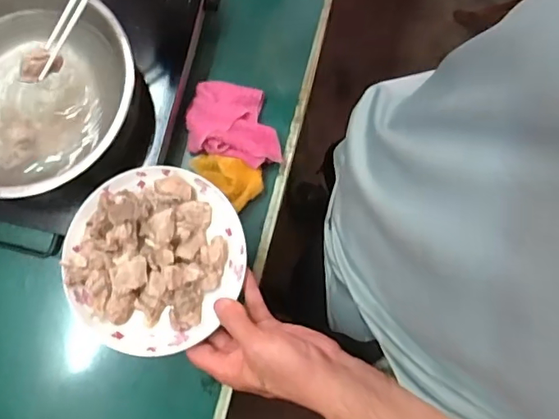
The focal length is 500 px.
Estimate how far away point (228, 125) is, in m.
0.602
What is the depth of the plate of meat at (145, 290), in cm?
48.4
